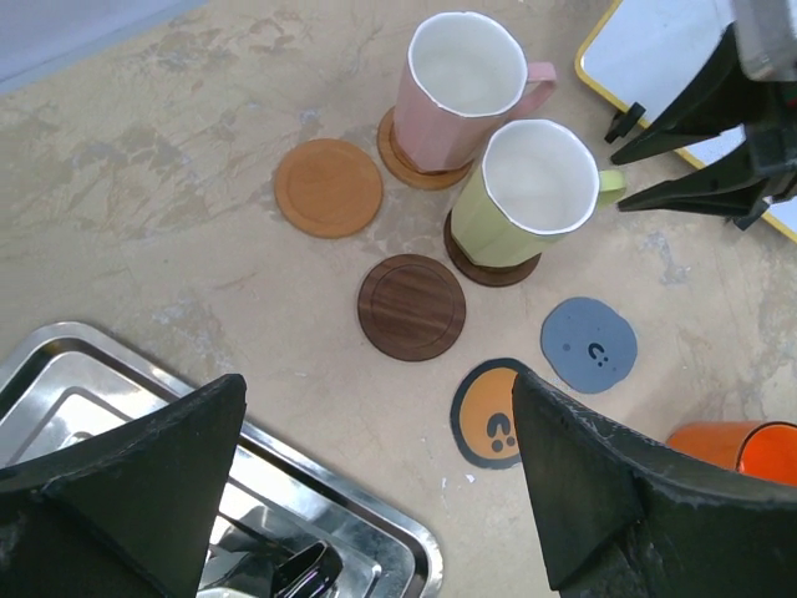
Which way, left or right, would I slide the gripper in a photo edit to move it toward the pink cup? right
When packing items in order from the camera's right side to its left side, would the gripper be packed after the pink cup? yes
